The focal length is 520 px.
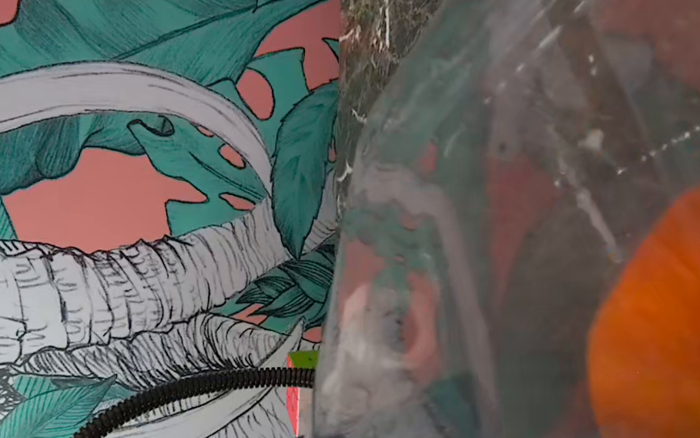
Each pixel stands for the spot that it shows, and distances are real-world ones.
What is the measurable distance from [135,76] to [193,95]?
0.185ft

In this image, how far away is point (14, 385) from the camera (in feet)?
1.602

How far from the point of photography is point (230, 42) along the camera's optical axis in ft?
1.798

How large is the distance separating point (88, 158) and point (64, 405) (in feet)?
0.779

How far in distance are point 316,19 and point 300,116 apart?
0.091m

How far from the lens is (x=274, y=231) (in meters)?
0.562

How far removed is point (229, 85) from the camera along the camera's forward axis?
54.8 centimetres

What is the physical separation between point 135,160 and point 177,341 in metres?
0.178

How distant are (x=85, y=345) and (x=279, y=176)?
0.260 metres

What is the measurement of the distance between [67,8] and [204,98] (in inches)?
5.52

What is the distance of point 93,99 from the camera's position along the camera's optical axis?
0.512 meters

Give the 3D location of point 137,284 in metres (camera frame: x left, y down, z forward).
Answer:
(0.221, 0.065, 0.523)

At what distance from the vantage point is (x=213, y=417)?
548 millimetres

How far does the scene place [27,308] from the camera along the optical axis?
1.615ft

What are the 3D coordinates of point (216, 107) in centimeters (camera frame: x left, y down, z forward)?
(13.7, -10.0, 54.5)

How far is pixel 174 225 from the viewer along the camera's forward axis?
533 mm

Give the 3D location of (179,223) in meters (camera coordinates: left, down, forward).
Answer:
(0.178, 0.007, 0.535)

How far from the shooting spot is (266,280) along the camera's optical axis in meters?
0.561
